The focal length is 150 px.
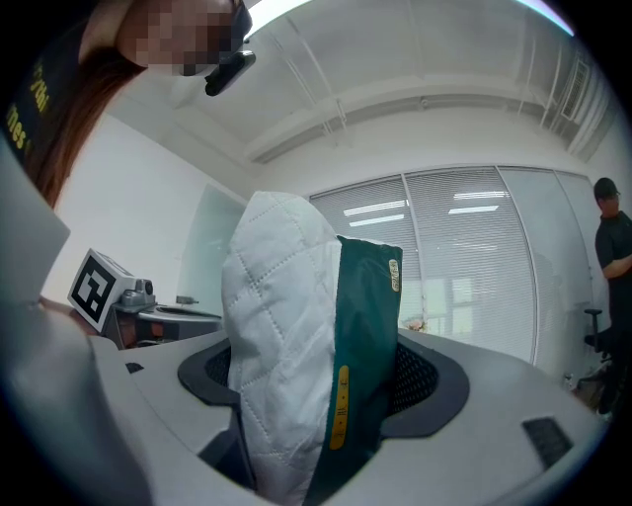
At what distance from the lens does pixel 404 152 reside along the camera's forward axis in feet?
4.284

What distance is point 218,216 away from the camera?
1.506 m

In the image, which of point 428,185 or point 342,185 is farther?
point 342,185

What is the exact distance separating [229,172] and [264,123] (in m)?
0.875

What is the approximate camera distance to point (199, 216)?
1298 mm

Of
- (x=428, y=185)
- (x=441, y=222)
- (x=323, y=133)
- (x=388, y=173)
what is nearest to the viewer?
(x=441, y=222)

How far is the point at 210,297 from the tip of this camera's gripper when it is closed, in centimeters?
172.0

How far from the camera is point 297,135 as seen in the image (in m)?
1.910

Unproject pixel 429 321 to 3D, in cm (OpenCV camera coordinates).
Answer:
(80.6, 49.5, 86.9)

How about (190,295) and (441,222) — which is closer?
(441,222)

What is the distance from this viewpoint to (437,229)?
100.1cm

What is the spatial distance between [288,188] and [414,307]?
1.935 metres

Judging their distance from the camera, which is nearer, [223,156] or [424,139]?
[424,139]

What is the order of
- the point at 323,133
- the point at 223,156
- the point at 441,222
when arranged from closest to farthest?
1. the point at 441,222
2. the point at 223,156
3. the point at 323,133

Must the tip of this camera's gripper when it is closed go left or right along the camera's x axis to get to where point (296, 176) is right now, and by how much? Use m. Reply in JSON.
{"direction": "left", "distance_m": 0.273}

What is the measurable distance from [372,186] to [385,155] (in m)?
0.450

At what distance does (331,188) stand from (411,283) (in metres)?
1.224

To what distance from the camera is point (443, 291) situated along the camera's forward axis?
87.6 centimetres

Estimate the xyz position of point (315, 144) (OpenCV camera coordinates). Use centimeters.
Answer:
(-2.5, -161.7, 193.8)

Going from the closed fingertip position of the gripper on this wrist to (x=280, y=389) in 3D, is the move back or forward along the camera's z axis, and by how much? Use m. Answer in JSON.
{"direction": "back", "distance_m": 0.051}

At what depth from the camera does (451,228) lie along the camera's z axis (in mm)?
946

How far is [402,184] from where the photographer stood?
4.082 feet

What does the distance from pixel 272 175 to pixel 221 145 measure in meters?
0.881

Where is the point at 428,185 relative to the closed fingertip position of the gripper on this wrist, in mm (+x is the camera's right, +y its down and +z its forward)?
(1030, -679, 1012)

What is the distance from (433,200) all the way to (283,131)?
1.956m

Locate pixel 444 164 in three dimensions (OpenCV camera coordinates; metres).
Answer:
(1.228, -0.852, 1.043)

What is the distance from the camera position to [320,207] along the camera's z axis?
160.9cm
